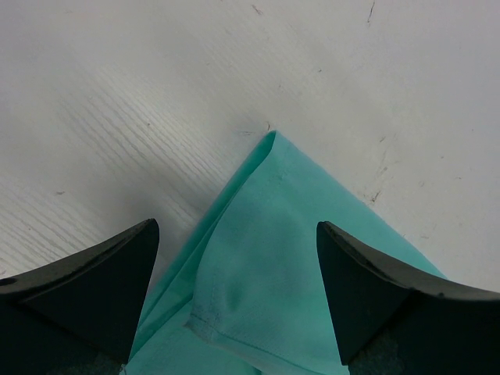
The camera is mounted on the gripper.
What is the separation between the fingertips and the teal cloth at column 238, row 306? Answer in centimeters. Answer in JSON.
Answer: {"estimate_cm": 6.8}
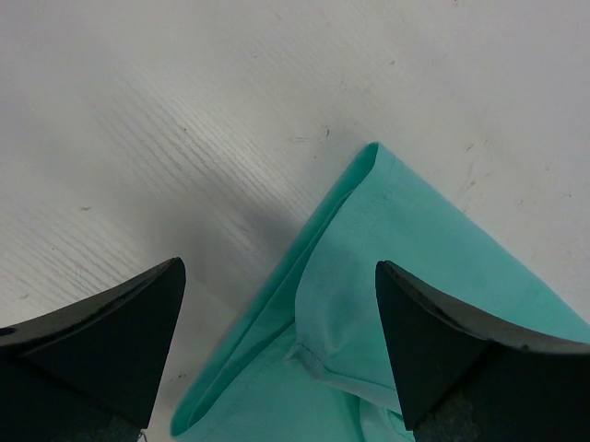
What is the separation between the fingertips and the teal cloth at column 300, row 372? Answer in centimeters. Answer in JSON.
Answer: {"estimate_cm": 7.9}
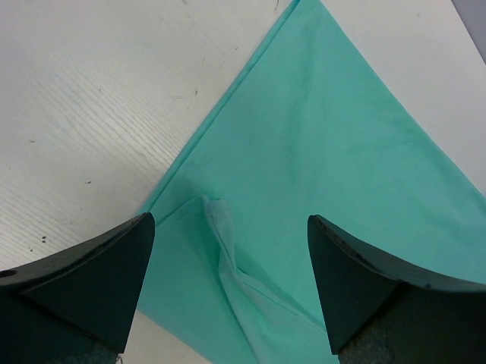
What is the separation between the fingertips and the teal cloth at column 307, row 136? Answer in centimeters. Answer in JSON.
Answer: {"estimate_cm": 17.0}
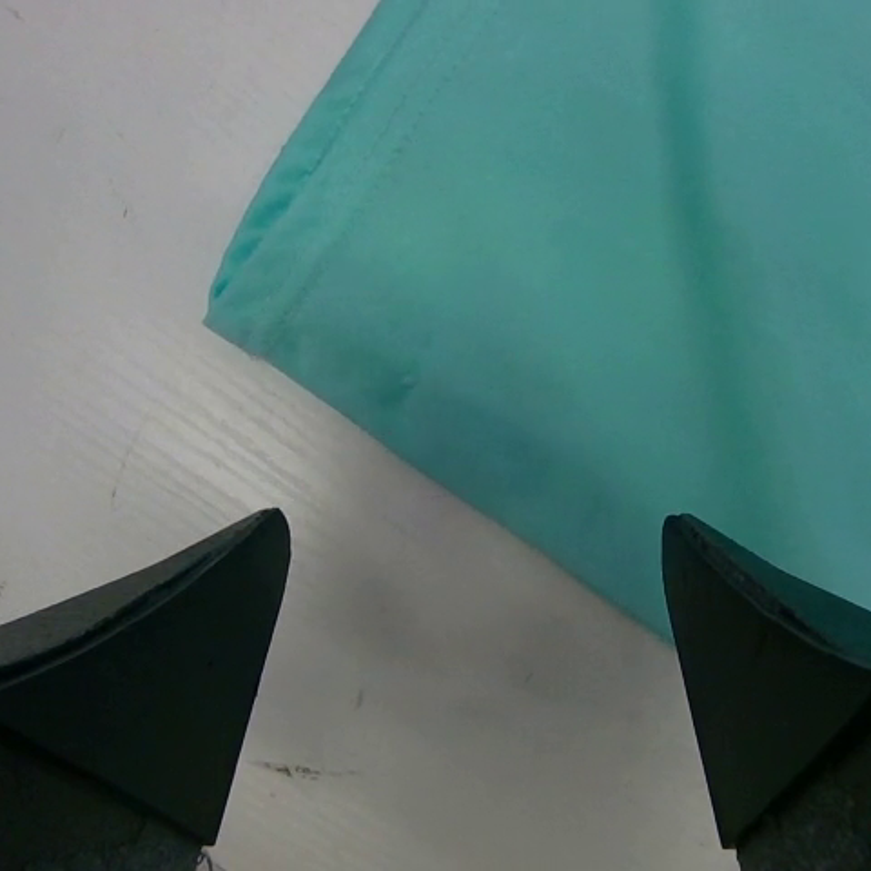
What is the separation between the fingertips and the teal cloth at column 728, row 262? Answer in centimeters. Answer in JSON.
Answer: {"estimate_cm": 10.0}
